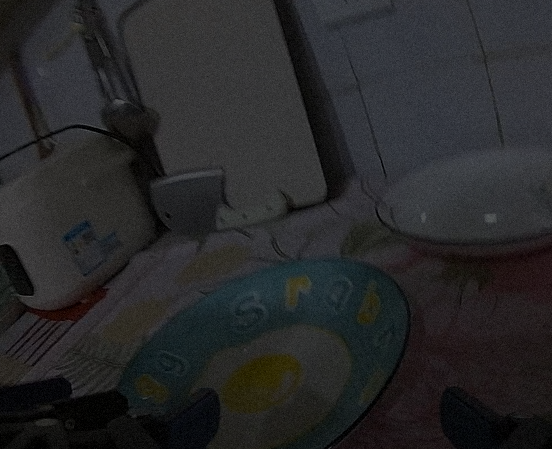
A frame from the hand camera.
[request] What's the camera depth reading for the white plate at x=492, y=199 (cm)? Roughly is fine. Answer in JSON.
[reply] {"estimate_cm": 38}
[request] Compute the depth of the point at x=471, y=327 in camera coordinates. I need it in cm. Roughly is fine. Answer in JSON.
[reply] {"estimate_cm": 23}
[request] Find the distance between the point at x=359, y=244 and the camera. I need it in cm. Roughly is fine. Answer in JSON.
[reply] {"estimate_cm": 40}
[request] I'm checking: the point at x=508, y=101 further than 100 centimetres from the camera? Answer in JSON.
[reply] {"estimate": false}
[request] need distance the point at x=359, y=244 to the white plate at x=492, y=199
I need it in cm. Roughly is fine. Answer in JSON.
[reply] {"estimate_cm": 14}
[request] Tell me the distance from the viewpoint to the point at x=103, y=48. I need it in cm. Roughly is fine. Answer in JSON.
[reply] {"estimate_cm": 64}
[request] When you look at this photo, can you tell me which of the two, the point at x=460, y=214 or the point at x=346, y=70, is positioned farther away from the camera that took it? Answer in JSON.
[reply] {"estimate": "point at x=346, y=70"}
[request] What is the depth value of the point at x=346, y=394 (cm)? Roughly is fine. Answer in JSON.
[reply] {"estimate_cm": 22}
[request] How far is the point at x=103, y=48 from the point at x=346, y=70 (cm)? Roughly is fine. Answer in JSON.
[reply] {"estimate_cm": 42}
